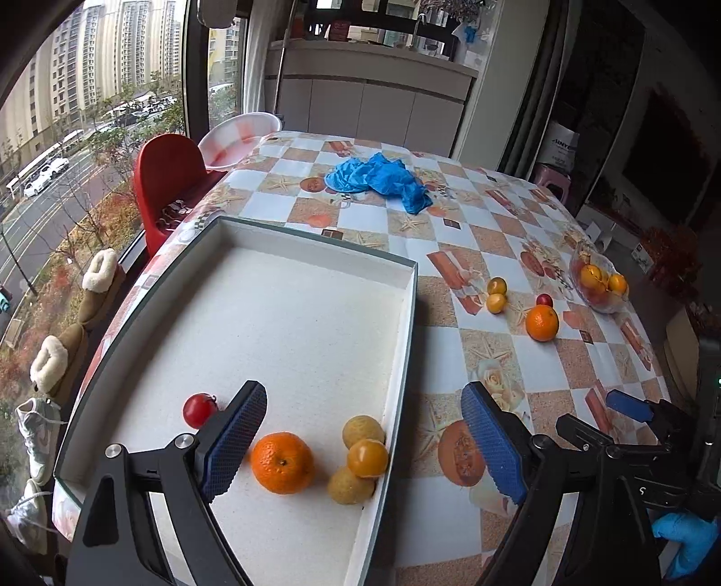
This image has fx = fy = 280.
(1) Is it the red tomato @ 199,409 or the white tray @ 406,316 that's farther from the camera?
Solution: the white tray
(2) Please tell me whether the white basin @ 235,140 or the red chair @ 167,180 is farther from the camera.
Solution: the white basin
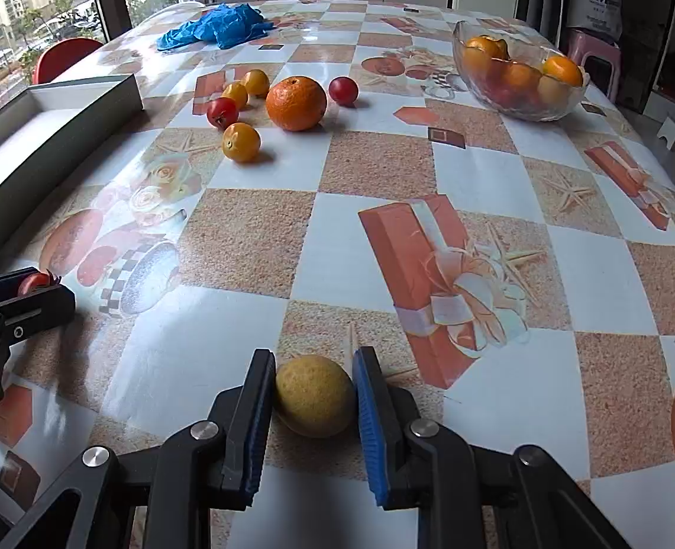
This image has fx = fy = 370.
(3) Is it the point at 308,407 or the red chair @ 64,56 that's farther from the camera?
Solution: the red chair @ 64,56
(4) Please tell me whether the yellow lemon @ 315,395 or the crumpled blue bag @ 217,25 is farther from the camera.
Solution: the crumpled blue bag
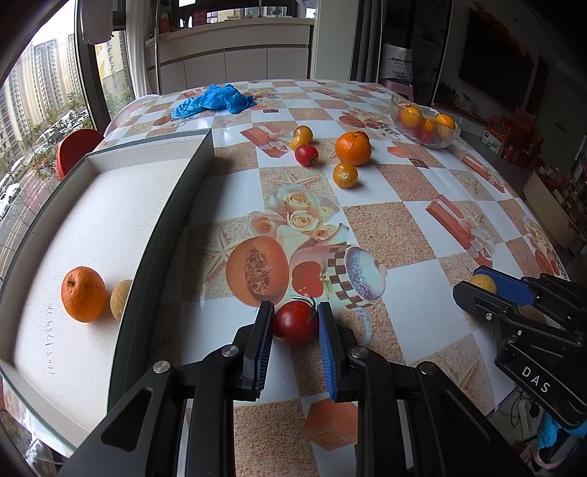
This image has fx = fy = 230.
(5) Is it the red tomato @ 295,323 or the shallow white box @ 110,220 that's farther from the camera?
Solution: the shallow white box
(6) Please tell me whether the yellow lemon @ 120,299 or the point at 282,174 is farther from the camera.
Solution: the point at 282,174
